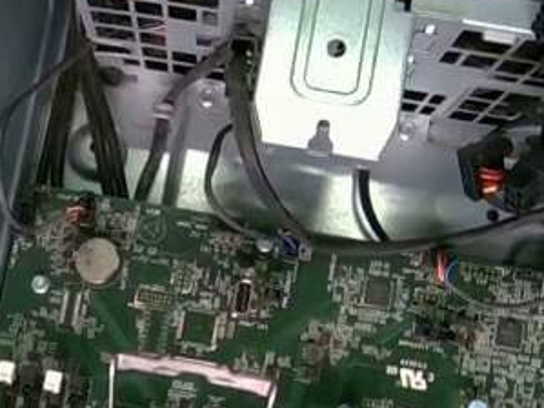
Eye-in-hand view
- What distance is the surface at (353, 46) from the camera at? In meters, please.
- about 0.255 meters
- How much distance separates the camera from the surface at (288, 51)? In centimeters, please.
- about 25.2 centimeters
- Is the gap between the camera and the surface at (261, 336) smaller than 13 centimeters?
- no
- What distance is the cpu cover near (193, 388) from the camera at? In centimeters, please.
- about 30.3 centimeters
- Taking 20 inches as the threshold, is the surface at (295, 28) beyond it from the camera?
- no
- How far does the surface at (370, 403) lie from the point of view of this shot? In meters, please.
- about 0.309 meters
